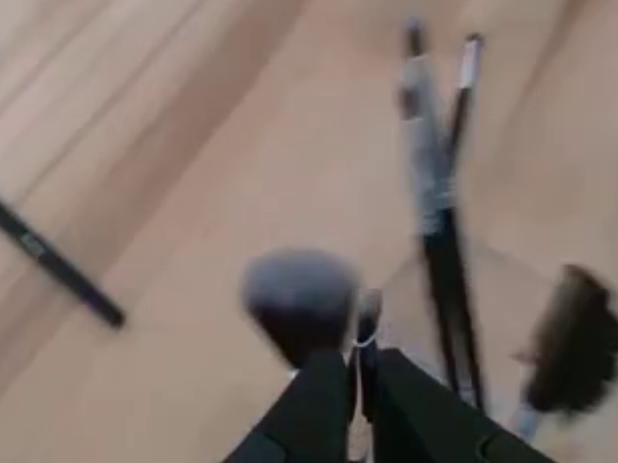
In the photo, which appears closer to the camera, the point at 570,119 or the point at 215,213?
the point at 215,213

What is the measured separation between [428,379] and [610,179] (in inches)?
9.21

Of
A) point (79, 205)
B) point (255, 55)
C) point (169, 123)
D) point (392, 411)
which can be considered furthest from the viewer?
point (255, 55)

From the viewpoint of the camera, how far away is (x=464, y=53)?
322 mm

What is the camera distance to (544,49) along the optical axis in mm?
326

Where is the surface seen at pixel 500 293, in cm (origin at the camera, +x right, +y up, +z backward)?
(7.6, -2.5, -26.0)

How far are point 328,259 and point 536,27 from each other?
17.0 centimetres

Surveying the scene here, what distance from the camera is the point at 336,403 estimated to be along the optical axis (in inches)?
3.20

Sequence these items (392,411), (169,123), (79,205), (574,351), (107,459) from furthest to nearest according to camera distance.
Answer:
(169,123)
(79,205)
(574,351)
(107,459)
(392,411)

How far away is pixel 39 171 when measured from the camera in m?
0.28

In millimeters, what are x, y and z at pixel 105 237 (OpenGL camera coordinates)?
(-83, -3, -264)

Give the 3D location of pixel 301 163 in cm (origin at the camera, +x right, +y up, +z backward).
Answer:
(-0.3, 2.9, -28.6)

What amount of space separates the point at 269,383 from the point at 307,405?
0.16 m

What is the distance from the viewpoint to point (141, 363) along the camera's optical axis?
238mm

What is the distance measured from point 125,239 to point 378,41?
0.16 metres

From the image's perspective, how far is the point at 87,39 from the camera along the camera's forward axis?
316 mm

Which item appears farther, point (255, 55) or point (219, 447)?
point (255, 55)

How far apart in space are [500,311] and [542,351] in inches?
0.86

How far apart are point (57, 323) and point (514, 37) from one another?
0.25 meters

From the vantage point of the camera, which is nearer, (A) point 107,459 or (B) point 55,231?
(A) point 107,459

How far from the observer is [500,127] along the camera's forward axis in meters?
0.30

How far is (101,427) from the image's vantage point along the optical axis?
0.743ft

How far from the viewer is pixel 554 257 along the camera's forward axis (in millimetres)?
269
